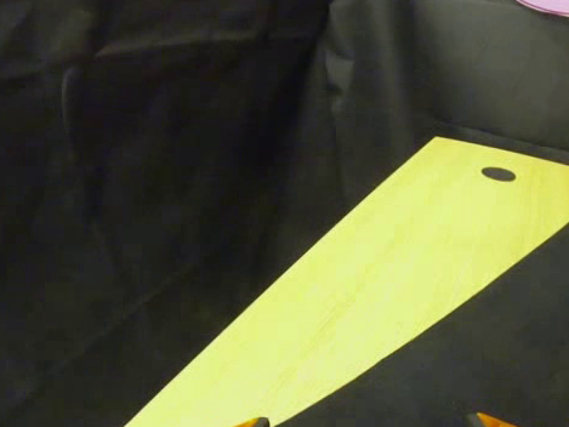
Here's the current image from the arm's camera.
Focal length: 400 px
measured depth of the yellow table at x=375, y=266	30 centimetres
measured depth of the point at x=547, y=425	14 centimetres
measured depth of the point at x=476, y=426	10 centimetres
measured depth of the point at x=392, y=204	40 centimetres
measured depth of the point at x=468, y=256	30 centimetres
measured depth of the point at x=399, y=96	86 centimetres
